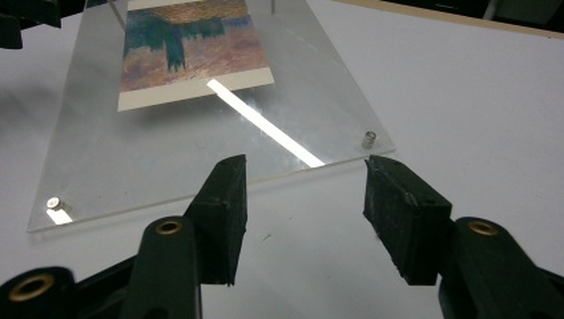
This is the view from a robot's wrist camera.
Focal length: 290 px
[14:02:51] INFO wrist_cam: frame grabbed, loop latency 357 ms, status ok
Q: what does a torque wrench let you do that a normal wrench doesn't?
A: it lets you tighten a bolt to a specific set torque.
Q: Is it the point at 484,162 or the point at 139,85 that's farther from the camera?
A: The point at 139,85.
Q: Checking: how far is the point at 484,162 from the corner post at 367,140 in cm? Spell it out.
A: Eight centimetres.
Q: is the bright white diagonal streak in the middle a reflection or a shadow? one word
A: reflection
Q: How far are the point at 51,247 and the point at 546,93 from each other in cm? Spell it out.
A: Forty-one centimetres.
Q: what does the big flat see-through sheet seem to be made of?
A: clear plastic, probably acrylic
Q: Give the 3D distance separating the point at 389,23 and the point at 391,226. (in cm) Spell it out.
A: Thirty-nine centimetres.
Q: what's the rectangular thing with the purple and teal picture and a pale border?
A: it looks like a postcard or small print of a painting.
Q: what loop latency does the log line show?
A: the log line shows a loop latency of 357 ms.
